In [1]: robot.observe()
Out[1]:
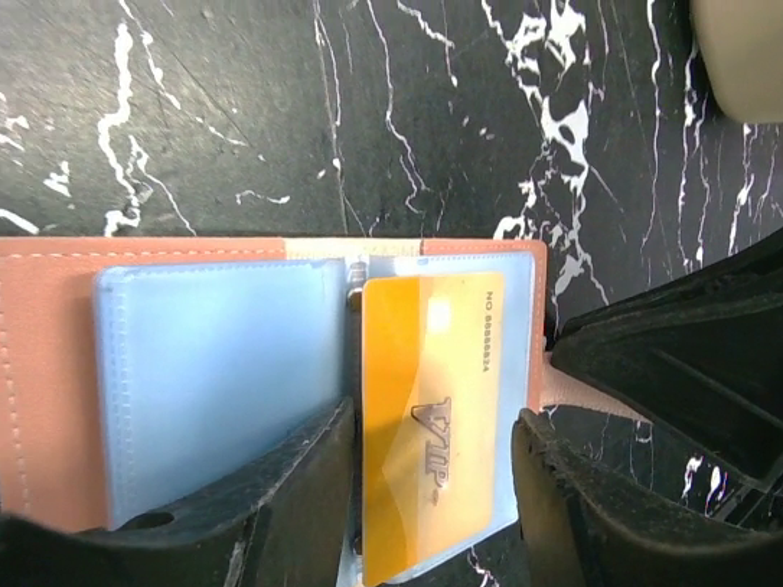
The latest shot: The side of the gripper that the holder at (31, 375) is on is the left.
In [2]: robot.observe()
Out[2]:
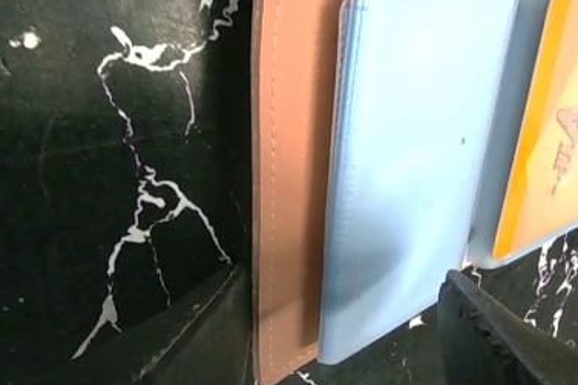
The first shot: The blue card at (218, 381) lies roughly 55 millimeters from the fingertips.
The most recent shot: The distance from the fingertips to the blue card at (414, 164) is 33 millimeters.
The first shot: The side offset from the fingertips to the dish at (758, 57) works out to 132 millimeters right.
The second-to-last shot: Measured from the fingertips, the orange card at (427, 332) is 24 millimeters away.
